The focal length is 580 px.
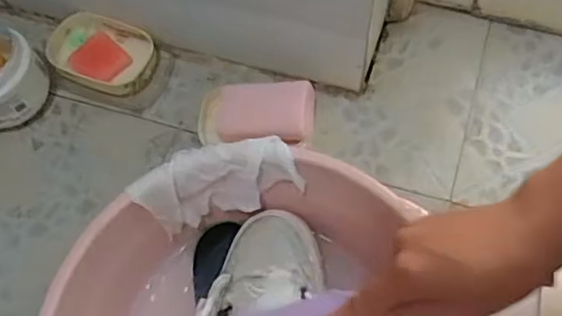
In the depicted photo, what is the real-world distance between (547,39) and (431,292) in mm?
472

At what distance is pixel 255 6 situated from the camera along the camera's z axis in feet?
1.90

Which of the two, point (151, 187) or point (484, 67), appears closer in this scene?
point (151, 187)

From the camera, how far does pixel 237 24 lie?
2.011ft

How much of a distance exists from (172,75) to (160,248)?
230 millimetres

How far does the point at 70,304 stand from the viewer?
20.12 inches

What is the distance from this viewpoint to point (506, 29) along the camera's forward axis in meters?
0.69

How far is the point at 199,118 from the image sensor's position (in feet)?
2.14

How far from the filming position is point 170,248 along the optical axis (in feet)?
1.76

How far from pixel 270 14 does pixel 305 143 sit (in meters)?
0.14

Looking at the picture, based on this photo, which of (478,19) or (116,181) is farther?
(478,19)

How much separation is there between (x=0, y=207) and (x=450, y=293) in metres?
0.49

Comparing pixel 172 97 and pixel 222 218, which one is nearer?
pixel 222 218

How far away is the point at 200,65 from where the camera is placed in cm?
69.1

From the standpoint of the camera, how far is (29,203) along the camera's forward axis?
624 mm

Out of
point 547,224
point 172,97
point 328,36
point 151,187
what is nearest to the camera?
point 547,224

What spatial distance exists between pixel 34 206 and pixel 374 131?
373mm

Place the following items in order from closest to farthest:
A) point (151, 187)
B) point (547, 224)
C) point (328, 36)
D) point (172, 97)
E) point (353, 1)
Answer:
point (547, 224) < point (151, 187) < point (353, 1) < point (328, 36) < point (172, 97)

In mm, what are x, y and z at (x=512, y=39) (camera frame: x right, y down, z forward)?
(273, -139, 689)

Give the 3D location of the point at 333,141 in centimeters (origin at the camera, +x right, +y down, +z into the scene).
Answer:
(5.7, -1.8, 62.6)

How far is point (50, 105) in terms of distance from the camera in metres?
0.68

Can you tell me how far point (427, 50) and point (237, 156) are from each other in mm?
314

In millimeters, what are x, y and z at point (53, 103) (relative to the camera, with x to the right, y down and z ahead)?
(-264, -63, 676)
